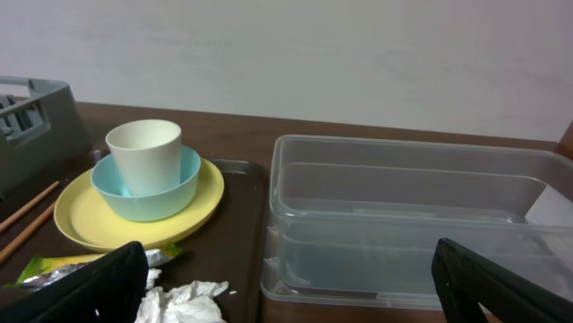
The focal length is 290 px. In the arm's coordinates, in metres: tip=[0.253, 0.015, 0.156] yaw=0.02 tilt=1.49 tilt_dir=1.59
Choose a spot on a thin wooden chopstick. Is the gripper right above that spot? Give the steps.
Thin wooden chopstick: at (30, 205)
Going straight down, the gripper lands: below the image
Gap right in the image ~ -0.290 m
Gap up in the image ~ 0.197 m
Image right, in the arm's axes = (cos(yaw), sin(yaw)) = (cos(0.02), sin(0.02)) = (1.000, 0.020)
Image up, in the arm's axes = (-sin(yaw), cos(yaw)) = (-0.020, 1.000)
Move = gap right * image right + gap up * image up = -0.290 * (1.000, 0.020) + 0.197 * (-0.020, 1.000) = (-0.294, 0.191) m
Target = tip + move = (0.253, 0.015) + (-0.294, 0.191) = (-0.041, 0.206) m
Length of the move = sqrt((-0.294)**2 + 0.191**2) = 0.351 m
Lined up (within 0.02 m)? 0.351 >= 0.02, so no
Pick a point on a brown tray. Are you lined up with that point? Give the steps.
Brown tray: at (221, 255)
Going straight down, the gripper lands: below the image
Gap right in the image ~ -0.059 m
Gap up in the image ~ 0.143 m
Image right, in the arm's axes = (cos(yaw), sin(yaw)) = (cos(0.02), sin(0.02)) = (1.000, 0.020)
Image up, in the arm's axes = (-sin(yaw), cos(yaw)) = (-0.020, 1.000)
Move = gap right * image right + gap up * image up = -0.059 * (1.000, 0.020) + 0.143 * (-0.020, 1.000) = (-0.062, 0.142) m
Target = tip + move = (0.253, 0.015) + (-0.062, 0.142) = (0.191, 0.157) m
Length of the move = sqrt((-0.062)**2 + 0.142**2) = 0.155 m
Lined up (within 0.02 m)? 0.155 >= 0.02, so no
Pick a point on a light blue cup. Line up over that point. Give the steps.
Light blue cup: at (152, 207)
Going straight down, the gripper lands: below the image
Gap right in the image ~ -0.137 m
Gap up in the image ~ 0.175 m
Image right, in the arm's axes = (cos(yaw), sin(yaw)) = (cos(0.02), sin(0.02)) = (1.000, 0.020)
Image up, in the arm's axes = (-sin(yaw), cos(yaw)) = (-0.020, 1.000)
Move = gap right * image right + gap up * image up = -0.137 * (1.000, 0.020) + 0.175 * (-0.020, 1.000) = (-0.141, 0.172) m
Target = tip + move = (0.253, 0.015) + (-0.141, 0.172) = (0.112, 0.187) m
Length of the move = sqrt((-0.141)**2 + 0.172**2) = 0.222 m
Lined up already (within 0.02 m)? 0.222 >= 0.02, so no
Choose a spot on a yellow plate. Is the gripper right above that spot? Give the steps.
Yellow plate: at (88, 222)
Going straight down, the gripper lands: below the image
Gap right in the image ~ -0.210 m
Gap up in the image ~ 0.172 m
Image right, in the arm's axes = (cos(yaw), sin(yaw)) = (cos(0.02), sin(0.02)) = (1.000, 0.020)
Image up, in the arm's axes = (-sin(yaw), cos(yaw)) = (-0.020, 1.000)
Move = gap right * image right + gap up * image up = -0.210 * (1.000, 0.020) + 0.172 * (-0.020, 1.000) = (-0.213, 0.168) m
Target = tip + move = (0.253, 0.015) + (-0.213, 0.168) = (0.040, 0.183) m
Length of the move = sqrt((-0.213)**2 + 0.168**2) = 0.271 m
Lined up (within 0.02 m)? 0.271 >= 0.02, so no
